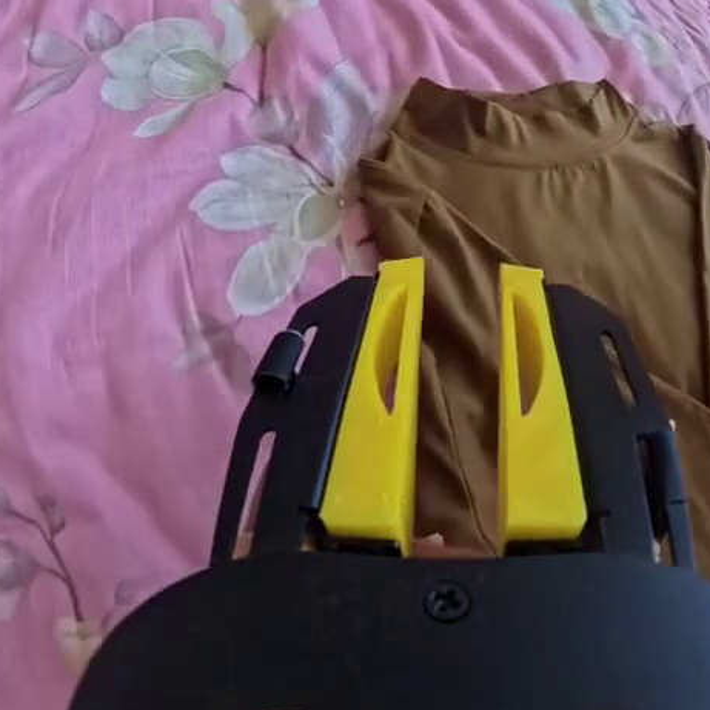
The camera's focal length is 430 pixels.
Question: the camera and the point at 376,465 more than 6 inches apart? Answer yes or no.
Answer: no

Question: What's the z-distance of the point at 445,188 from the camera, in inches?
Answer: about 8.6 inches

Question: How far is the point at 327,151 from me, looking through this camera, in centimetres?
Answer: about 21.8 centimetres

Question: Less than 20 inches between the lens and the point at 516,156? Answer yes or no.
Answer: yes

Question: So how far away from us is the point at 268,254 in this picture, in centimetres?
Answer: about 20.2 centimetres

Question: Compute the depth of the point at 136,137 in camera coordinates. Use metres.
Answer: about 0.202 metres

